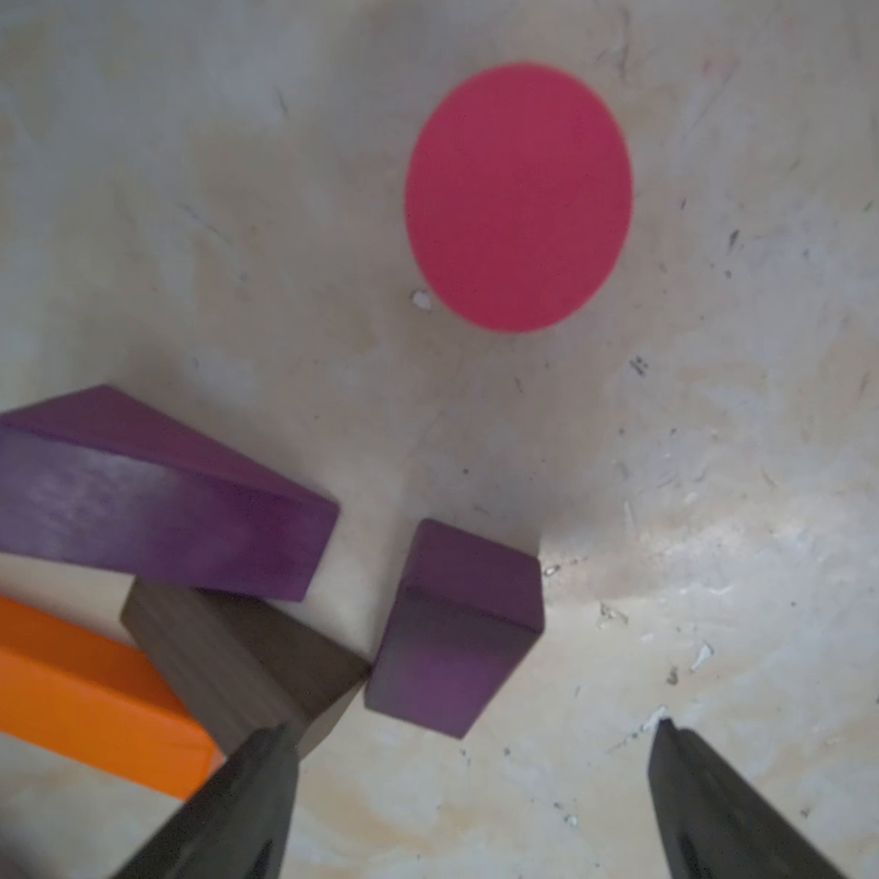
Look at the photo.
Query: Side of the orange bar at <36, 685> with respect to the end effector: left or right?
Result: The answer is left.
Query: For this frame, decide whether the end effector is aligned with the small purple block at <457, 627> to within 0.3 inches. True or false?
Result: false
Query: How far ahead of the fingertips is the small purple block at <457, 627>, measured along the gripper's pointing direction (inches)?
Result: Something like 0.4 inches.
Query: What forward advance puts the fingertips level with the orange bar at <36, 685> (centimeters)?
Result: 2.6 centimeters in the pointing direction.
